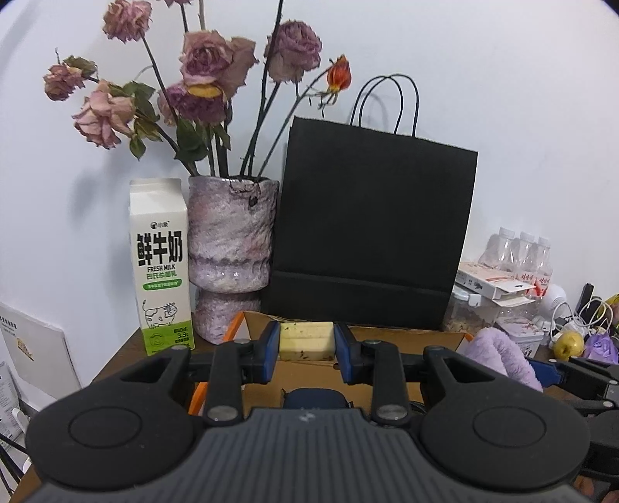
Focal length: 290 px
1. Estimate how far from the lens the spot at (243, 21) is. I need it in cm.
Looks like 36.5 cm.
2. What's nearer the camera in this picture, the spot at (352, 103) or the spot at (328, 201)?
The spot at (328, 201) is the nearer one.
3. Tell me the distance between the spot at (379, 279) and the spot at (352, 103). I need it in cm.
Roughly 28.1 cm.
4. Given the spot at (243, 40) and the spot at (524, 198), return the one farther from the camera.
The spot at (524, 198), by depth.
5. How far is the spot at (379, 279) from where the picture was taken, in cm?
About 37.7 cm.
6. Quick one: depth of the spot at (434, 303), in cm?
Around 37.9 cm.
